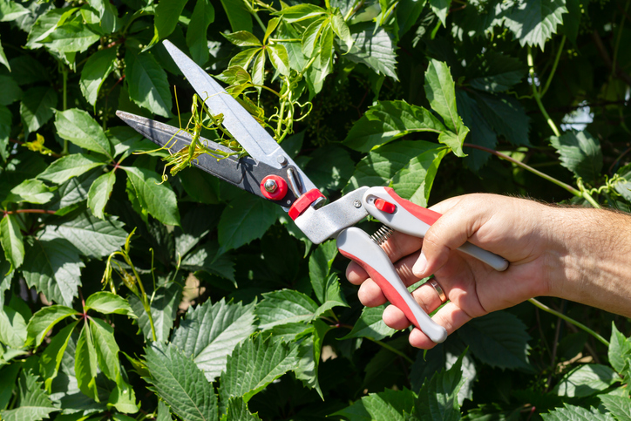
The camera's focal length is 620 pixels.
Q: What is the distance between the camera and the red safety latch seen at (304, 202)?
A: approximately 45.3cm
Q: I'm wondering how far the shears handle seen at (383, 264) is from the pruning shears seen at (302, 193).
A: approximately 7.9cm
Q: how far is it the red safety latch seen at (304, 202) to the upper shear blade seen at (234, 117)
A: approximately 8.1cm
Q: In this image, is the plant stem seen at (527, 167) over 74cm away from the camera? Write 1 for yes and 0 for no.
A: 0
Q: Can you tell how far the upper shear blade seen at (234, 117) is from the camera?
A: approximately 45.7cm
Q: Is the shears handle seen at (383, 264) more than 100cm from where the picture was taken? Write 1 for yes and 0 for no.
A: 0
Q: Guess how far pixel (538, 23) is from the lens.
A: approximately 51.1cm
